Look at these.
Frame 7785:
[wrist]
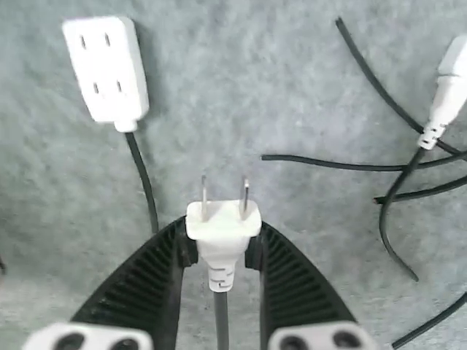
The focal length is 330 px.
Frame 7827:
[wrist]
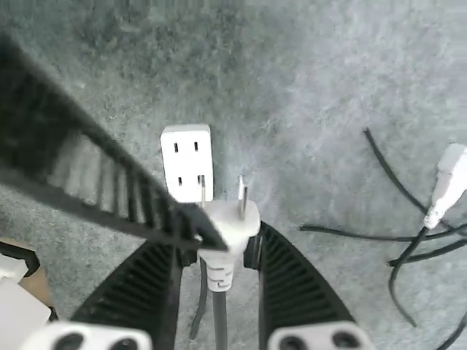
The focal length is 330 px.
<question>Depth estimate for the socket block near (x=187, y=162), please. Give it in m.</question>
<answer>approximately 0.201 m</answer>
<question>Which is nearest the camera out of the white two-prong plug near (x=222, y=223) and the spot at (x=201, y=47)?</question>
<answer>the white two-prong plug near (x=222, y=223)</answer>
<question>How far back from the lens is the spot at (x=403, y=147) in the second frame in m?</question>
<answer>approximately 0.231 m</answer>
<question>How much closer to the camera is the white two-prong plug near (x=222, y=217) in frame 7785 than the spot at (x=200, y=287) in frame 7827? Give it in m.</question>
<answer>0.141 m</answer>
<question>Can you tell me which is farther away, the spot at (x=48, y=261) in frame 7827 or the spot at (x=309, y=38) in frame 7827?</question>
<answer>the spot at (x=48, y=261) in frame 7827</answer>
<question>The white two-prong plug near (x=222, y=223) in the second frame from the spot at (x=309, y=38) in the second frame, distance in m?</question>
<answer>approximately 0.136 m</answer>
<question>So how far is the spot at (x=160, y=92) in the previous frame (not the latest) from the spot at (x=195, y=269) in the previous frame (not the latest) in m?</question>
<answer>approximately 0.132 m</answer>
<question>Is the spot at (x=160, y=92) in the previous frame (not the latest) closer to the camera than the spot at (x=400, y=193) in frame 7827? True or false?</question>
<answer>true</answer>
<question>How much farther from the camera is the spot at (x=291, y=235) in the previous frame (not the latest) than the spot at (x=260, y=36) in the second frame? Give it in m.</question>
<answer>0.038 m</answer>
